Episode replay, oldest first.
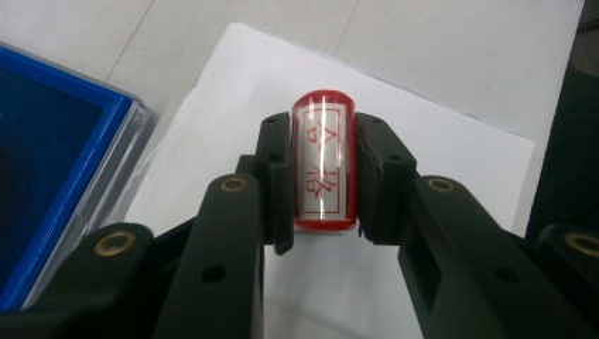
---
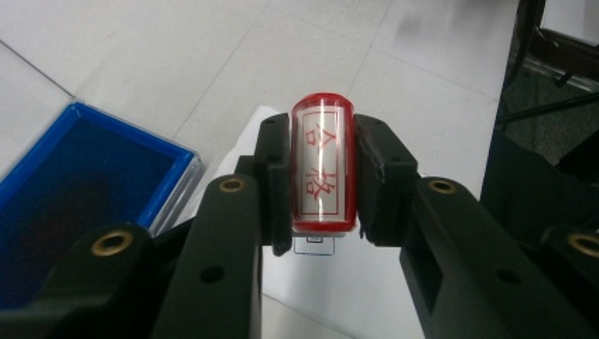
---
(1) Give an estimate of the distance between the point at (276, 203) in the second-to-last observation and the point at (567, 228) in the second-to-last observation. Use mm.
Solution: It comes to 68 millimeters.
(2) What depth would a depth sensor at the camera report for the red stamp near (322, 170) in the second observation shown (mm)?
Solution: About 101 millimeters.
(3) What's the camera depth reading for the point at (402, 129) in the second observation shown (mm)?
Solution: Approximately 217 millimeters.
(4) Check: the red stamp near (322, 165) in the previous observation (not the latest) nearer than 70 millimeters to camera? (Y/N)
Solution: N.
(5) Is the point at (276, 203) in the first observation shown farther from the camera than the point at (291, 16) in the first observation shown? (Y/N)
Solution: N.
